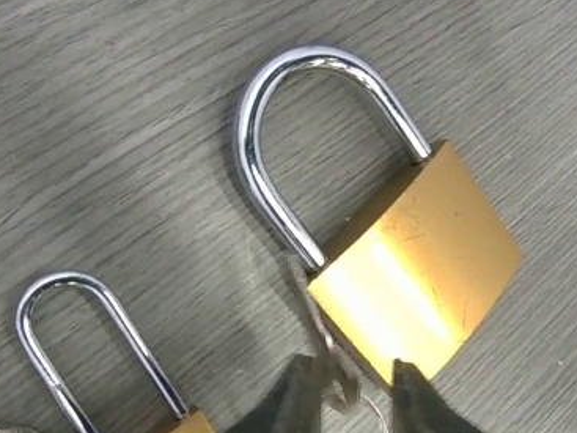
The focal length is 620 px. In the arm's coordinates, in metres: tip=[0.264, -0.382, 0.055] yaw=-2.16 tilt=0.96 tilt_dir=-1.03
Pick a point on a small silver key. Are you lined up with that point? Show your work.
Small silver key: pixel (319, 344)
Going straight down, the gripper lands at: (288, 354)
Offset right in the picture ≈ 0.010 m
Offset up in the picture ≈ 0.003 m
Picture right, in the arm's axes = (cos(yaw), sin(yaw)) = (cos(-2.16), sin(-2.16)) = (-0.556, -0.831)
Picture up, in the arm's axes = (-sin(yaw), cos(yaw)) = (0.831, -0.556)
Move = offset right * picture right + offset up * picture up = 0.010 * (-0.556, -0.831) + 0.003 * (0.831, -0.556) = (-0.003, -0.010) m
Goal = tip + move = (0.264, -0.382) + (-0.003, -0.010) = (0.261, -0.392) m
Length of the move = sqrt((-0.003)^2 + (-0.010)^2) = 0.010 m
Lined up (within 0.02 m)? 0.010 < 0.02, so yes
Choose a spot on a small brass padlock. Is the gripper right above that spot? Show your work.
Small brass padlock: pixel (107, 377)
Going straight down, the gripper lands at: (288, 354)
Offset right in the picture ≈ -0.050 m
Offset up in the picture ≈ -0.002 m
Picture right, in the arm's axes = (cos(yaw), sin(yaw)) = (cos(-2.16), sin(-2.16)) = (-0.556, -0.831)
Picture up, in the arm's axes = (-sin(yaw), cos(yaw)) = (0.831, -0.556)
Move = offset right * picture right + offset up * picture up = -0.050 * (-0.556, -0.831) + (-0.002) * (0.831, -0.556) = (0.026, 0.043) m
Goal = tip + move = (0.264, -0.382) + (0.026, 0.043) = (0.290, -0.339) m
Length of the move = sqrt(0.026^2 + 0.043^2) = 0.050 m
Lined up (within 0.02 m)? 0.050 >= 0.02, so no
